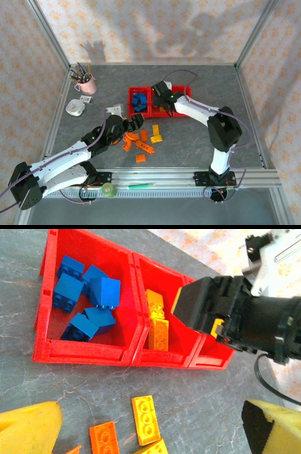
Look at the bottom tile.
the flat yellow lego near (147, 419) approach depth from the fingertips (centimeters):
12
